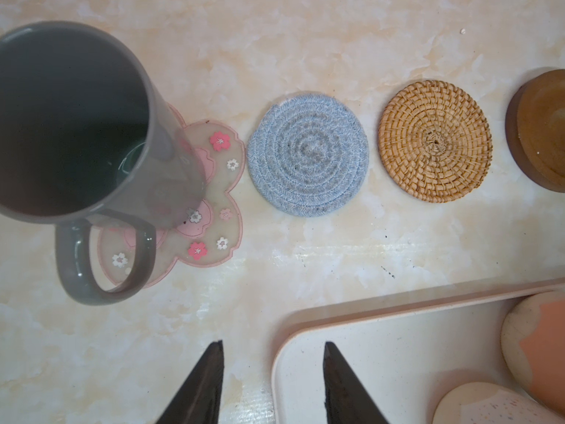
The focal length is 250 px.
Q: The pink flower coaster at (202, 242) is on the left or the right of the end effector? Answer in JSON.
A: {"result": "left"}
Q: Gripper-to-grey cup alignment offset, please. I need it in centimetres. Round it. Answer in JSON. Positive means right and up.
A: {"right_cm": -13, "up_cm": 5}
Q: Say whether the grey-blue coaster at (308, 150) is left of the gripper. Answer in JSON.
A: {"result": false}
Q: Is the pink flower coaster at (202, 242) beyond where the jaws end up after a 30 cm advance along their pointing direction? Answer in JSON.
A: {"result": false}
